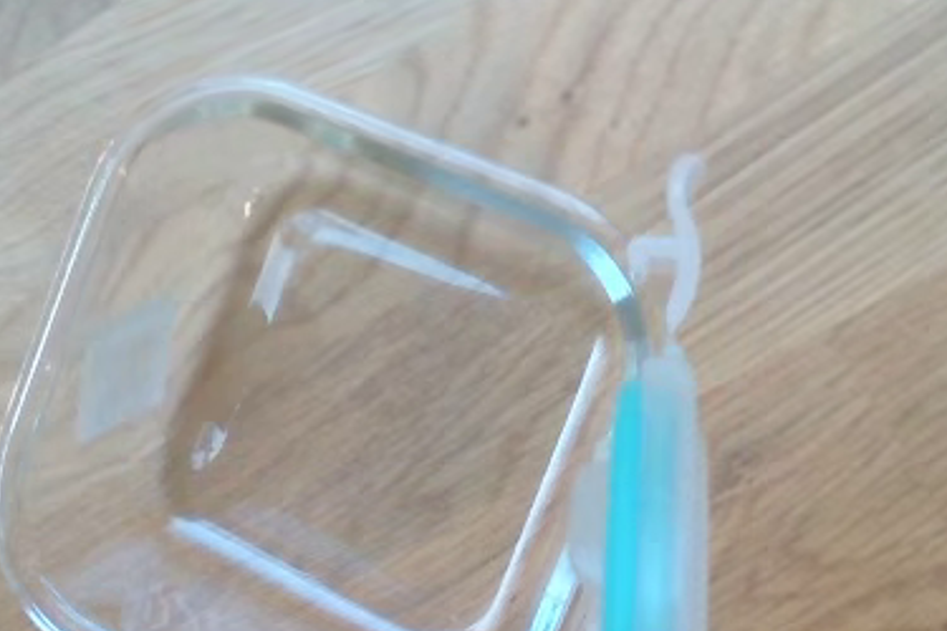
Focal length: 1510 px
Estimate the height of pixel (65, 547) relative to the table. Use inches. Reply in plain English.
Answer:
Its height is 0.0 inches.
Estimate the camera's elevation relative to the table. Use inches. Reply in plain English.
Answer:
The camera is at 13.5 inches.
